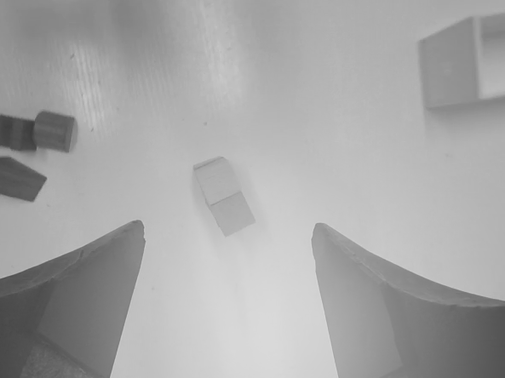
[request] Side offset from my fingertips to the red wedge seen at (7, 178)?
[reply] left: 0.209 m
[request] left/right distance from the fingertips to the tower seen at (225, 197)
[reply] left: 0.007 m
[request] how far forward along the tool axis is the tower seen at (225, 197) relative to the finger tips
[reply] about 0.091 m
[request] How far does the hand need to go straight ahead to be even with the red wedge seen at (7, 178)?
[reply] about 0.119 m
